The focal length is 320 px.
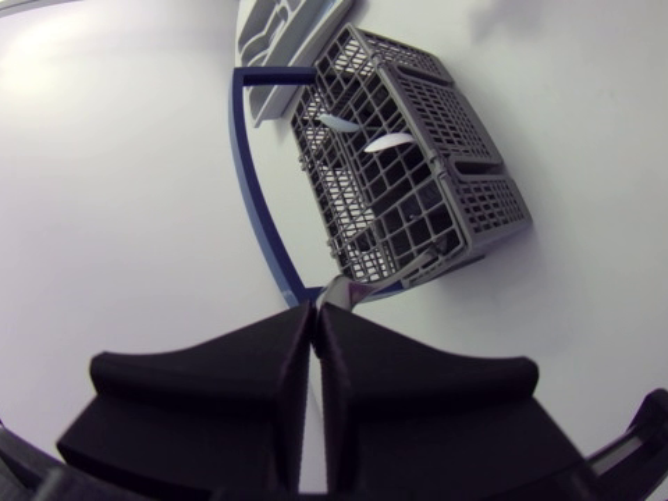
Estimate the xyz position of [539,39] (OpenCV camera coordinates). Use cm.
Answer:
(18.7, -18.0, 18.8)

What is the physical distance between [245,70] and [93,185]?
2.043 ft

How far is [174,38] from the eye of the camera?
2.759 feet

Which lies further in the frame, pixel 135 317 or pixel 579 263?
pixel 135 317

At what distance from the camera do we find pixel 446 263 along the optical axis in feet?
0.649

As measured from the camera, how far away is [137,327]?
1.859 ft

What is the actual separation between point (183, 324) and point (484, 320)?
1.933 feet

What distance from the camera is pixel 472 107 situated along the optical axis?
0.886 feet

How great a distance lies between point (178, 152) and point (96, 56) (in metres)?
0.528

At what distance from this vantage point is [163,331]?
0.595 metres

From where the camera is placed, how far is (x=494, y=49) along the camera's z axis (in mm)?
229

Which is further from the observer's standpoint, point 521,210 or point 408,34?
point 408,34

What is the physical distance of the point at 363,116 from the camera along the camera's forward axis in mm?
243

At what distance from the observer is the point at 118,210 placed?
24.29 inches

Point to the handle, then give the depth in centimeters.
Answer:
[255, 195], 20.0 centimeters

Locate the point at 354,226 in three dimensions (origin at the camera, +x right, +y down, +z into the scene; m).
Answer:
(0.018, -0.021, 0.275)

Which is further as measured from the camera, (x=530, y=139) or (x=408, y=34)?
(x=408, y=34)

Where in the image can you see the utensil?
(338, 292)

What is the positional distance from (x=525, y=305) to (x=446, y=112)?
0.194 metres
